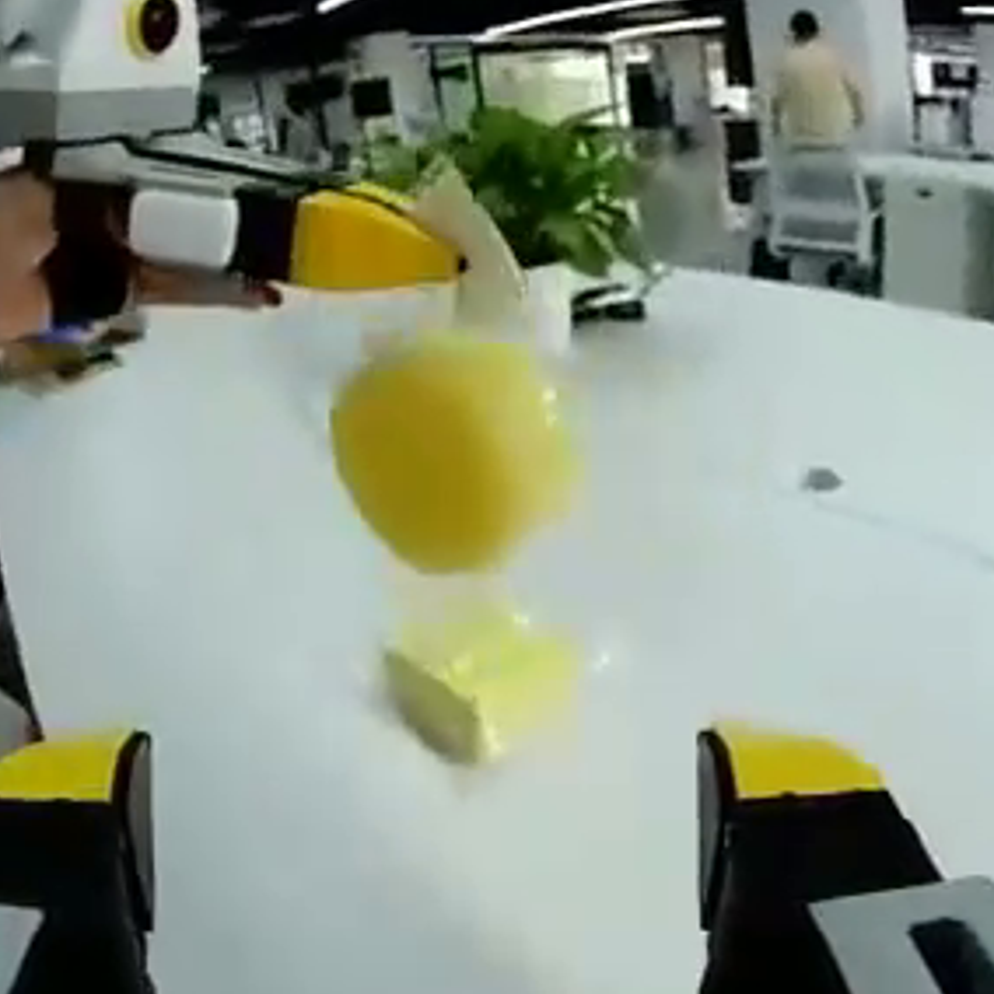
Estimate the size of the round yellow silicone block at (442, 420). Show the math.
True span ≈ 7.3 cm
Edges: (404, 343), (509, 552)
Span in pixels = √((509 - 404)² + (552 - 343)²) = 234 px
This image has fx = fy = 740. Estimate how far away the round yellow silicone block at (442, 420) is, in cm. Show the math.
Depth = focal length × true span / span in pixels = 740 × 7.3 / 234 = 23.1 cm
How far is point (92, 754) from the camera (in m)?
0.093
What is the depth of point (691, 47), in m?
5.140
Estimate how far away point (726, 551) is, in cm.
50.6
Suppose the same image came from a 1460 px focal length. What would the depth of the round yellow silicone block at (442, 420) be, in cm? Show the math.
Depth = focal length × true span / span in pixels = 1460 × 7.3 / 234 = 45.5 cm
